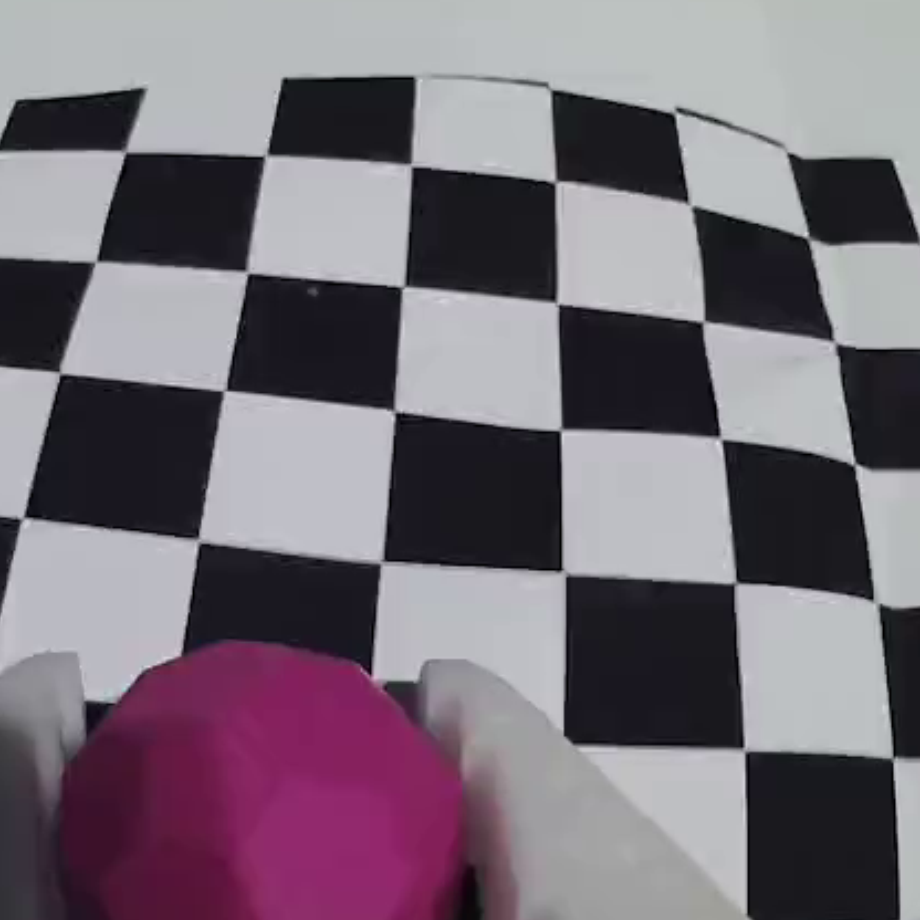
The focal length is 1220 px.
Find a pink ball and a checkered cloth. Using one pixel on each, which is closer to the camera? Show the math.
Pink ball: at (259, 850), depth: about 8.2 cm
Checkered cloth: at (534, 381), depth: about 14.5 cm
Comparison: 8.2 < 14.5
Answer: pink ball
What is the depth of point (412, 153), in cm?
16.5
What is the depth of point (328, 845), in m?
0.084
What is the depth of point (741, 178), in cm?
16.6
